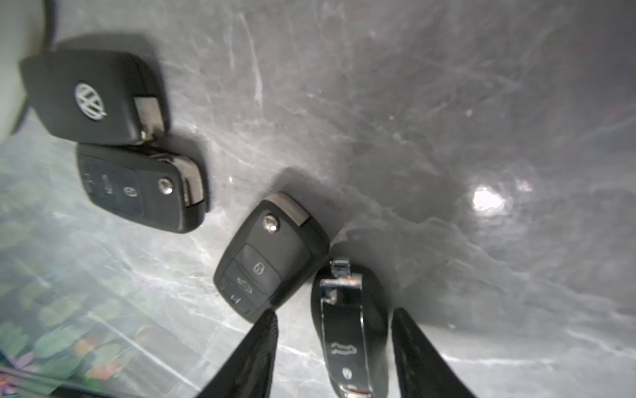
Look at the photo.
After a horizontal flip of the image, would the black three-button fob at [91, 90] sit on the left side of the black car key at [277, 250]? no
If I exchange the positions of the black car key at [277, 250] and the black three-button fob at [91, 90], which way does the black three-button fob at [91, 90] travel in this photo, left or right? right
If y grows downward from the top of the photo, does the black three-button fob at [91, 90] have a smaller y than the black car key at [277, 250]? yes
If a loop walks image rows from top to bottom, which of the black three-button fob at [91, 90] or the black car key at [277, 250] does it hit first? the black three-button fob
